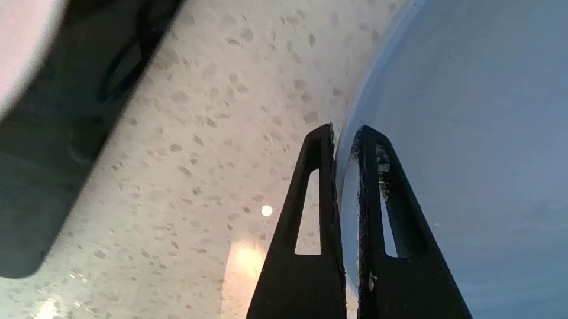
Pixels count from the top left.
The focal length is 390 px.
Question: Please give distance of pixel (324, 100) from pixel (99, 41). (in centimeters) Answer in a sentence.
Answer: Measured point to point, pixel (324, 100) and pixel (99, 41) are 9 cm apart.

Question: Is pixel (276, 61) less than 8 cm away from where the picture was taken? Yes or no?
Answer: No.

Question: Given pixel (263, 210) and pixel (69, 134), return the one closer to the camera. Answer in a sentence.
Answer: Of pixel (263, 210) and pixel (69, 134), nearest the camera position is pixel (69, 134).

